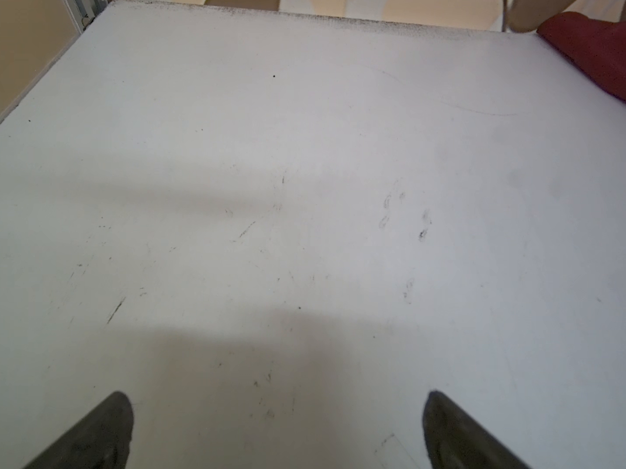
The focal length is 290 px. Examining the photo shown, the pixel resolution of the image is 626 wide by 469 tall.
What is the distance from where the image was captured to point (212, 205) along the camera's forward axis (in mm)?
184

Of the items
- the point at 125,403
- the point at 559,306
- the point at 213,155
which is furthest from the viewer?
the point at 213,155

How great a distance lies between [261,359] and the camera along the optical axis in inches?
5.48

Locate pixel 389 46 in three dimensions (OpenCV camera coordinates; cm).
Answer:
(7.7, -18.3, 32.0)

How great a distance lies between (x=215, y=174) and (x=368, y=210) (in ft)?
0.350

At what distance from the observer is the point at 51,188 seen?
175 mm

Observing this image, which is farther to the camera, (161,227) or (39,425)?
(161,227)

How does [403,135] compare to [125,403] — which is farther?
[403,135]

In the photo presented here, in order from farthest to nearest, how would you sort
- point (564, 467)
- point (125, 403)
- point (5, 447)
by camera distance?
point (564, 467), point (5, 447), point (125, 403)

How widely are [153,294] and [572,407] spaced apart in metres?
0.210

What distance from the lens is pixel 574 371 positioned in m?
0.159

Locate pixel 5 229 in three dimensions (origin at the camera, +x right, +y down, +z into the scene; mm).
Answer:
(-185, -3, 156)

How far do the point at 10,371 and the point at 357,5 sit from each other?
17.22 inches

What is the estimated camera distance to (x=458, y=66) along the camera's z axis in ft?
1.017

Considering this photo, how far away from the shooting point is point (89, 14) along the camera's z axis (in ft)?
1.076

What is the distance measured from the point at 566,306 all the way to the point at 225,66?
0.996ft

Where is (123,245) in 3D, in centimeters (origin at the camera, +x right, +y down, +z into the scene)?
(-11.2, 0.6, 16.1)

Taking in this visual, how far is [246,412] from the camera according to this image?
12.7 centimetres

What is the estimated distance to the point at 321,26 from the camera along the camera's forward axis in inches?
13.08

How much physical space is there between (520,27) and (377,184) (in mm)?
328

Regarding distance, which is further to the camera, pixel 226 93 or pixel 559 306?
pixel 226 93

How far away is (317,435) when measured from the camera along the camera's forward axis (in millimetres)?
127

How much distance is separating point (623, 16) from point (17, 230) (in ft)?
1.993
